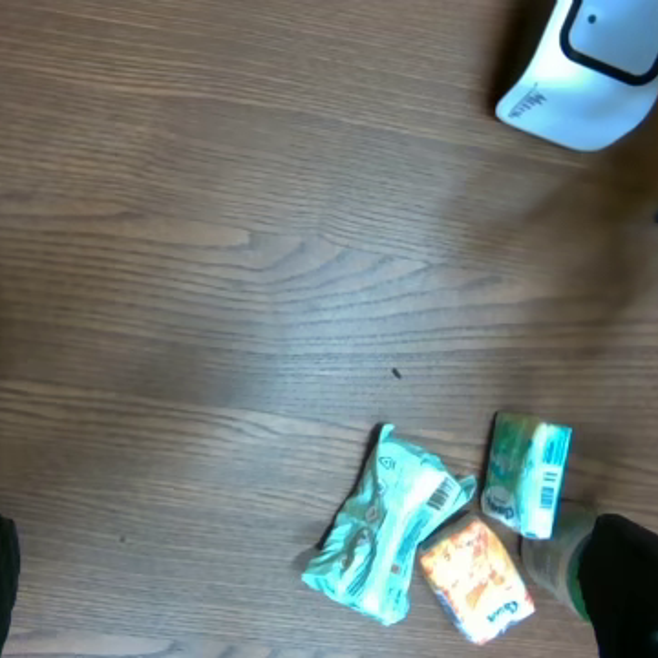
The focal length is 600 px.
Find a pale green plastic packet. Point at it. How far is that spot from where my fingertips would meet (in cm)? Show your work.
Where the fingertips would meet: at (287, 541), depth: about 9.5 cm
Pale green plastic packet: at (410, 494), depth: about 39.6 cm
Ahead = object depth - fingertip depth = 39.6 - 9.5 = 30.1 cm
Right of the fingertips: about 7.9 cm
Down from the fingertips: about 7.5 cm
Total distance = sqrt(ahead^2 + right^2 + down^2) = sqrt(30.1^2 + 7.9^2 + 7.5^2) = 32.0 cm
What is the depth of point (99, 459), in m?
0.397
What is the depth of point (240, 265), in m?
0.411
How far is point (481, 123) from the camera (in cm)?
43.6
